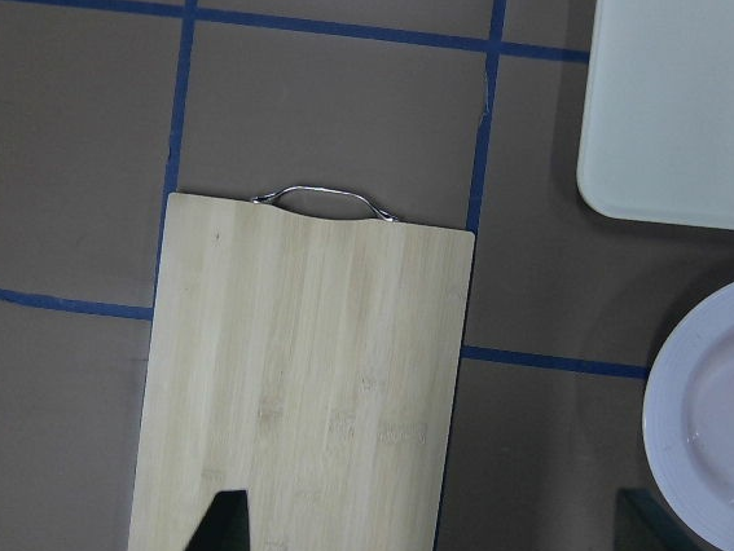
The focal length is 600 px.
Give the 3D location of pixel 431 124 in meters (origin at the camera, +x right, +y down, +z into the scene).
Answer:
(0.051, -0.119, 0.477)

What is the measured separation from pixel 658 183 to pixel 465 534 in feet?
1.044

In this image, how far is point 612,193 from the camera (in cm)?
46.4

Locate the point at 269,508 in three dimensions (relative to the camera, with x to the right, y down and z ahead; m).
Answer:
(-0.078, 0.188, 0.480)

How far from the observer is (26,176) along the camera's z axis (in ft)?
1.631

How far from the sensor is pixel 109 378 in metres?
0.496

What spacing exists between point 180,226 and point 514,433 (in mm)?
314

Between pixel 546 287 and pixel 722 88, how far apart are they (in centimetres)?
20.3

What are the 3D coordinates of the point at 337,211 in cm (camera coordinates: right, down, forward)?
(-2.4, -5.1, 48.2)

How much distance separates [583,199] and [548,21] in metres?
0.142

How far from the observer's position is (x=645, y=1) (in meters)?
0.462

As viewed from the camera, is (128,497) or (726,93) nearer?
(726,93)

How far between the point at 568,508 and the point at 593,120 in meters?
0.308

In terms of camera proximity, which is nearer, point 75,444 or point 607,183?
point 607,183

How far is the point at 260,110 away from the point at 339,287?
0.509ft

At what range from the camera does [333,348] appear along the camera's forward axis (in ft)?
1.562

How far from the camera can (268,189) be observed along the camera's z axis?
48.5cm

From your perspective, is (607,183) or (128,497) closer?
(607,183)

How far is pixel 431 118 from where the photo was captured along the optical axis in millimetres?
476

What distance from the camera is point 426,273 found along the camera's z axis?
471mm

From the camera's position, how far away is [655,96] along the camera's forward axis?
46.2cm
